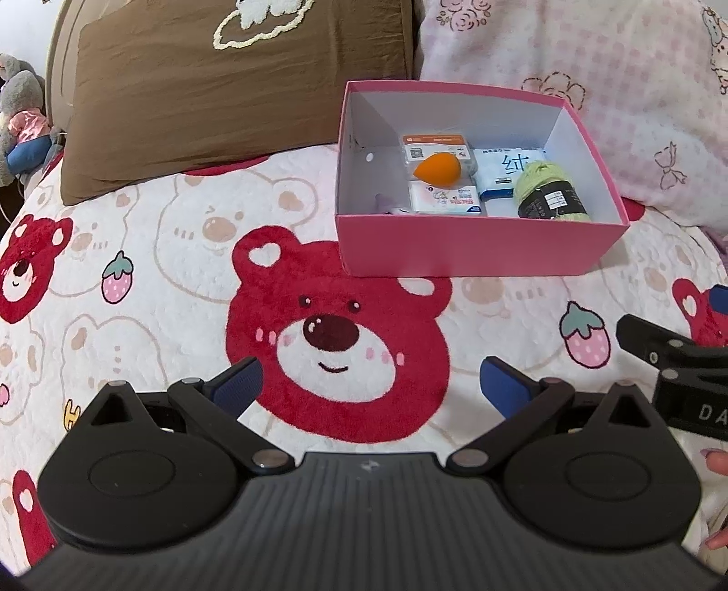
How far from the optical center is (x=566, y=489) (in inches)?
1.79

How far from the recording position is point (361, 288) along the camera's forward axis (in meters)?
0.342

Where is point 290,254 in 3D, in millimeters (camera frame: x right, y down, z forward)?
(-85, -29, 363)

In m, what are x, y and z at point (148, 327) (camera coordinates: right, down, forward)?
(-0.249, 0.053, 0.325)

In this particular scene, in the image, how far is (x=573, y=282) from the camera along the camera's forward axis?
33.8cm

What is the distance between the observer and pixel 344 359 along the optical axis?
0.309 meters

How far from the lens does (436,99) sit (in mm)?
358

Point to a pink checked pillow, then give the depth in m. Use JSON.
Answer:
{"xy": [592, 77], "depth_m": 0.310}

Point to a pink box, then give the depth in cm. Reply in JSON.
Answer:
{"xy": [478, 248], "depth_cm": 29.4}

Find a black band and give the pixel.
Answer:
(548, 198)

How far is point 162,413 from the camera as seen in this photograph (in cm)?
8.1

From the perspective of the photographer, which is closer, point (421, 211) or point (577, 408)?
point (577, 408)

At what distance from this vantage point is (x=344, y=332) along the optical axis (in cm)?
32.1

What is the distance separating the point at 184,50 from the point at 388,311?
0.445 m

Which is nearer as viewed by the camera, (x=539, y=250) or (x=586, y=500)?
(x=586, y=500)

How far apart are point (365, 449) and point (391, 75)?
0.414 meters

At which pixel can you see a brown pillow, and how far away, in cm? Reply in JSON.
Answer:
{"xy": [228, 87], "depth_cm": 36.1}

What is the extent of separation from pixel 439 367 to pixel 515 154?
0.954 feet

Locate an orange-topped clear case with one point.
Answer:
[435, 142]

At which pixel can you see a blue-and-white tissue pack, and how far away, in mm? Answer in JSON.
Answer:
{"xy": [503, 171], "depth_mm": 383}

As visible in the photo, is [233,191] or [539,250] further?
[233,191]

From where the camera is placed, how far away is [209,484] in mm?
49

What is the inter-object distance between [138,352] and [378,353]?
0.266m
